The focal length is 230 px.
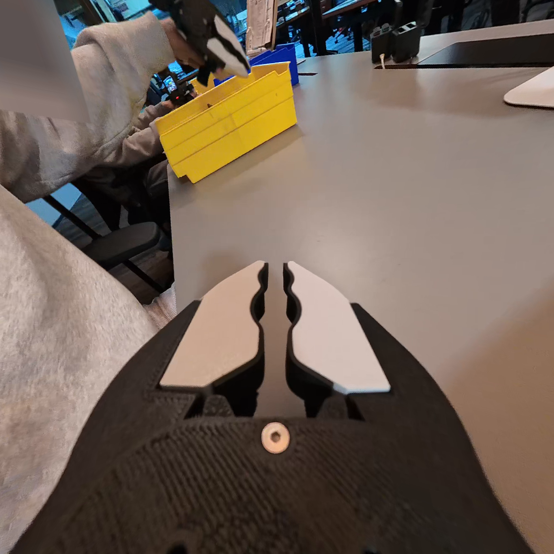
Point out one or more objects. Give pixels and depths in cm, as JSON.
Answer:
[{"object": "grey table", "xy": [389, 194], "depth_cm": 26.4}, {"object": "grey sleeve", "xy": [58, 146], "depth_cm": 35.6}]

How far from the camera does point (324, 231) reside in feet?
0.863

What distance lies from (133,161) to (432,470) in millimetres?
1145

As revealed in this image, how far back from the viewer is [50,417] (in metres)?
0.181

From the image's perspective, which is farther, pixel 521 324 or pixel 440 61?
pixel 440 61

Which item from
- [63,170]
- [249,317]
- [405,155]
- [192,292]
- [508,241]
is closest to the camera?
[249,317]

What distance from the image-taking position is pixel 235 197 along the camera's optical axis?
0.395 meters

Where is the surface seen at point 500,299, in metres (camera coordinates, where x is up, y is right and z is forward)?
(-0.015, 0.153, 0.159)

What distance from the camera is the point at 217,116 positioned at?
435 millimetres

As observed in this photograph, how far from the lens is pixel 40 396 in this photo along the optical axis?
184 mm

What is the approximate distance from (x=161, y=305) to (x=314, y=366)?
1.261 feet

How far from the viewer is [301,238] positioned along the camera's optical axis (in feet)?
0.884

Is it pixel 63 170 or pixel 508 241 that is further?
pixel 63 170

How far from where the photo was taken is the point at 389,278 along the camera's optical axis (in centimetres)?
19.8

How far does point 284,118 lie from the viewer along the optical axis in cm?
49.4

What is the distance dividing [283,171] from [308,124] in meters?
0.186

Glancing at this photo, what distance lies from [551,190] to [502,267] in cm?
9.8

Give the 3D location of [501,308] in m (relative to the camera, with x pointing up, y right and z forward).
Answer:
(-0.021, 0.150, 0.155)
